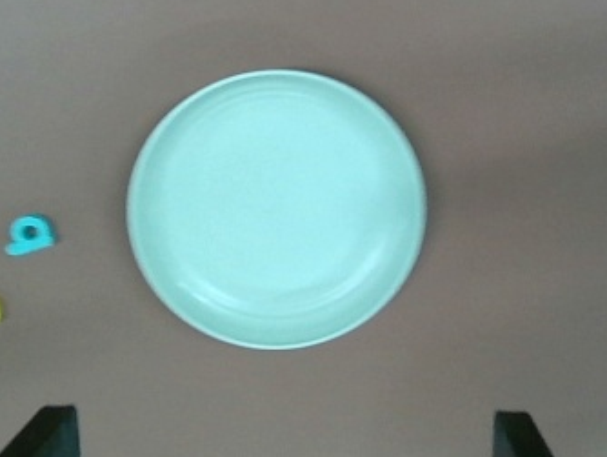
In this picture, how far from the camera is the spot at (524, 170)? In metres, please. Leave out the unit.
0.498
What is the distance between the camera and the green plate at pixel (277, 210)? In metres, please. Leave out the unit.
0.501
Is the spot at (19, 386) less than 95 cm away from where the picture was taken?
yes
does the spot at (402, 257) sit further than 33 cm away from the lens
yes
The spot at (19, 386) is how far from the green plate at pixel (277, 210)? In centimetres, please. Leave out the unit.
23.8
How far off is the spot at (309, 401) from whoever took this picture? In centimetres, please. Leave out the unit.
55.7
